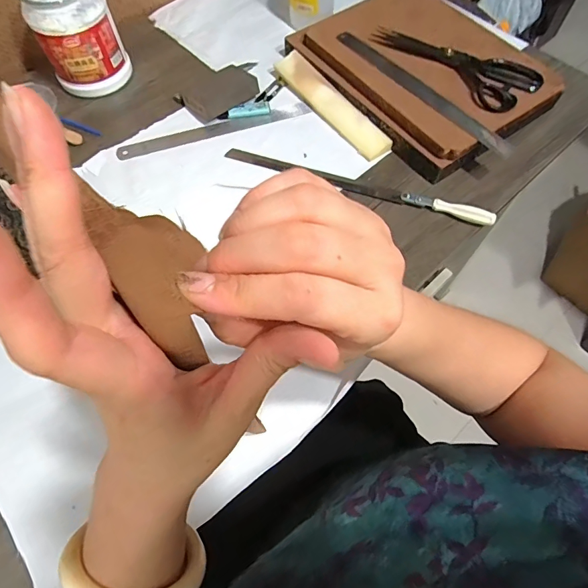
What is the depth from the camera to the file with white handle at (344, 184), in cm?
54.6
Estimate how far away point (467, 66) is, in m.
0.578
